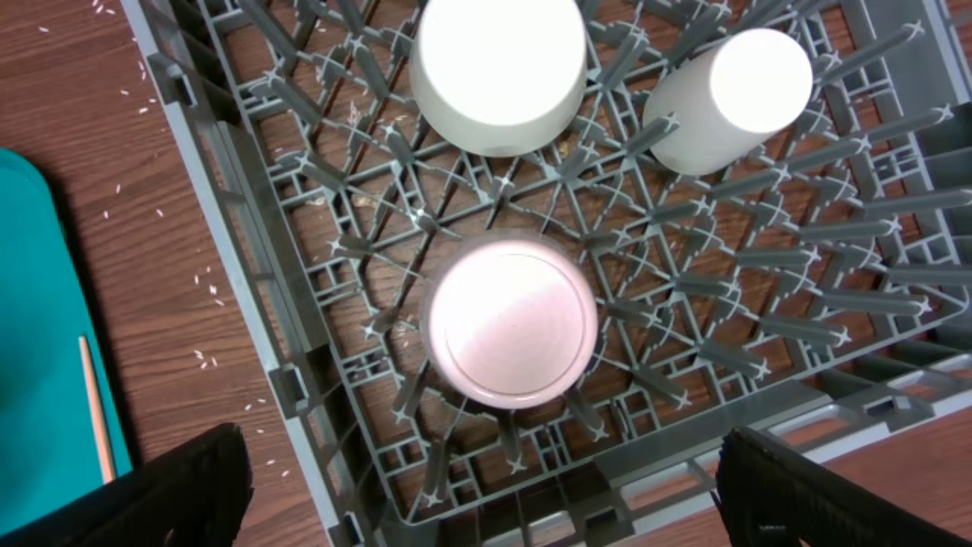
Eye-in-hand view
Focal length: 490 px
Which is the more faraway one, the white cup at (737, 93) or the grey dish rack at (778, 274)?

The grey dish rack

